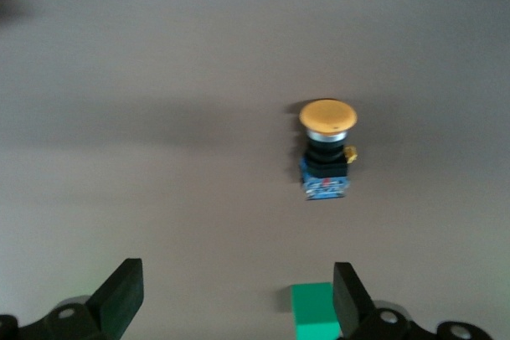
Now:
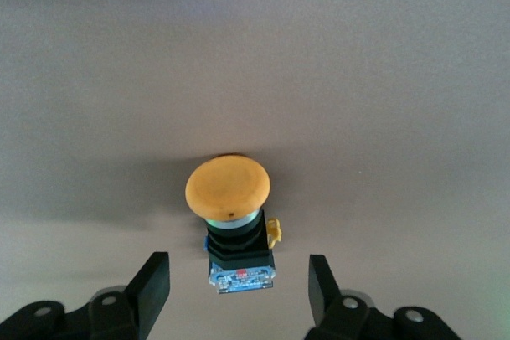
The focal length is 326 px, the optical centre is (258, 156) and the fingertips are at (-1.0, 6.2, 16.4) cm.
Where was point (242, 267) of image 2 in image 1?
[328, 176]
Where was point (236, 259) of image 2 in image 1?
[326, 168]
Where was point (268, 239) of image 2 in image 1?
[346, 158]
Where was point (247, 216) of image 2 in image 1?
[340, 134]
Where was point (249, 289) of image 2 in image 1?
[328, 197]
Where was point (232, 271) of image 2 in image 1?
[320, 180]
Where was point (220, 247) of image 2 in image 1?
[316, 159]
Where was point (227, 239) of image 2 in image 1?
[323, 151]
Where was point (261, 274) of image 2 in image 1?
[339, 184]
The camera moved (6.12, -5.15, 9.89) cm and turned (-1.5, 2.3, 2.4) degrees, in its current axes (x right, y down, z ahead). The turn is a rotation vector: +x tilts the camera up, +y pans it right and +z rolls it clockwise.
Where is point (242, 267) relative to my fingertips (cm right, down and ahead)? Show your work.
Same point in image 1: (328, 176)
Lens distortion: small
Corrected for the turn = (328, 176) rotated by (1.5, -2.3, -2.4) degrees = (315, 165)
Parallax in y = 165 - 267 = -102 px
Pixels from centre = 165 - 156 = 9 px
Depth = (focal length * move down - pixels from centre * move ahead) / parallax = (326 * (-5.15) - 9 * 9.89) / (-102) = (-1678.9 - 89.01) / (-102) = -1767.91 / (-102) = 17.3 cm
Right of the camera = (x - centre x) * depth / focal length = (242 - 258) * 17.3 / 326 = -0.8 cm
Down from the camera = (y - centre y) * depth / focal length = (267 - 156) * 17.3 / 326 = 5.9 cm
From the fingertips = (right, down, depth) - fingertips = (-0.8, 5.9, 17.3) - (-1.0, 6.2, 16.4) = (0.2, -0.3, 0.9) cm
Would the fingertips close on that exact spot? maybe
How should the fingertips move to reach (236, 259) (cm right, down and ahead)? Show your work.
Same point in image 1: (326, 168)
Lens distortion: small
Corrected for the turn = (326, 168) rotated by (1.5, -2.3, -2.4) degrees = (313, 157)
Parallax in y = 157 - 259 = -102 px
Pixels from centre = 157 - 156 = 1 px
Depth = (focal length * move down - pixels from centre * move ahead) / parallax = (326 * (-5.15) - 1 * 9.89) / (-102) = (-1678.9 - 9.89) / (-102) = -1688.79 / (-102) = 16.6 cm
Right of the camera = (x - centre x) * depth / focal length = (236 - 258) * 16.6 / 326 = -1.1 cm
Down from the camera = (y - centre y) * depth / focal length = (259 - 156) * 16.6 / 326 = 5.2 cm
From the fingertips = (right, down, depth) - fingertips = (-1.1, 5.2, 16.6) - (-1.0, 6.2, 16.4) = (-0.1, -1.0, 0.2) cm
Would the fingertips close on that exact spot? yes
